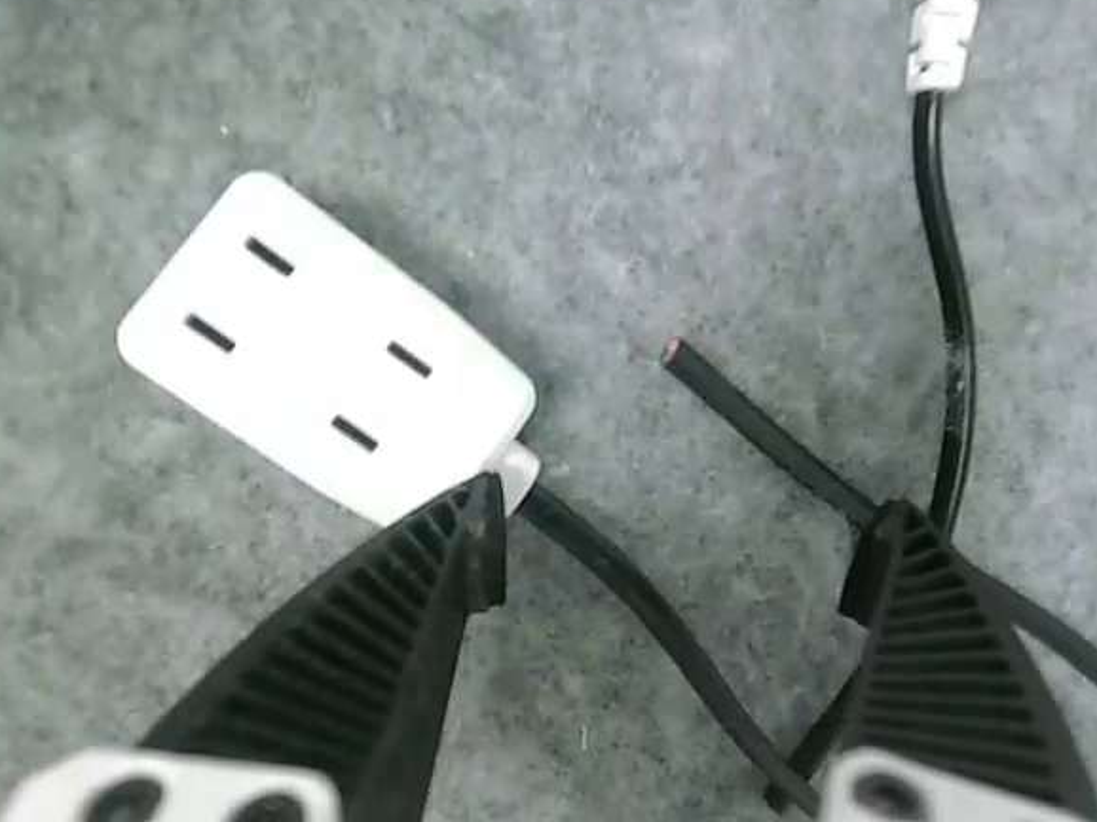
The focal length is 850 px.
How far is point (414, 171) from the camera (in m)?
0.131
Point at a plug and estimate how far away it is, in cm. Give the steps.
Pixel: (278, 323)
Edges: (177, 251), (517, 506)
Size in the image = √((517 − 177)² + (506 − 251)²) = 425 px
Physical size ≈ 5.8 cm
Depth = focal length × physical size / size in the image = 850 × 5.8 / 425 = 11.6 cm
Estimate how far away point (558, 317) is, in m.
0.137
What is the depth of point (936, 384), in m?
0.152
